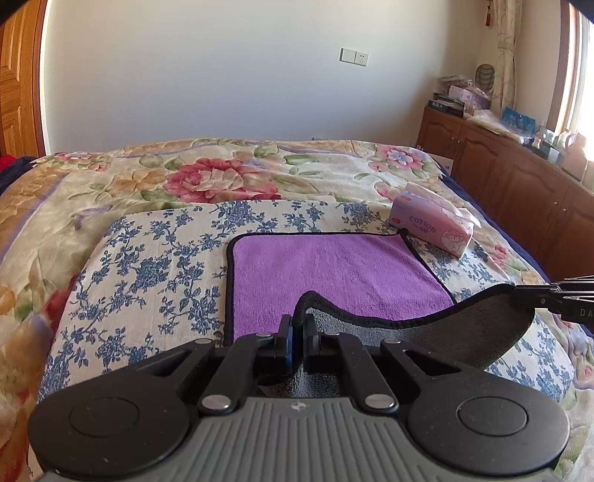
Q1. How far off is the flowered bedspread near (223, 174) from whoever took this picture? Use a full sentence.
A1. The distance between the camera and the flowered bedspread near (223, 174) comes out to 0.649m.

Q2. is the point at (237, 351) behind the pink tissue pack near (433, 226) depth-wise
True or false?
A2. False

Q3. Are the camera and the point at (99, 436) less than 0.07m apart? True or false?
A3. True

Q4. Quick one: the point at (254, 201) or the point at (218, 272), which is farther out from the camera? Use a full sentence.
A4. For the point at (218, 272) versus the point at (254, 201), the deeper object is the point at (254, 201).

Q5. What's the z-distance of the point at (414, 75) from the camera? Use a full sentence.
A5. Looking through the camera, the point at (414, 75) is about 1.449m away.

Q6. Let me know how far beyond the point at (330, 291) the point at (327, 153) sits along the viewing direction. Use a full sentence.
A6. Along the depth axis, the point at (327, 153) lies beyond the point at (330, 291) by 0.506m.

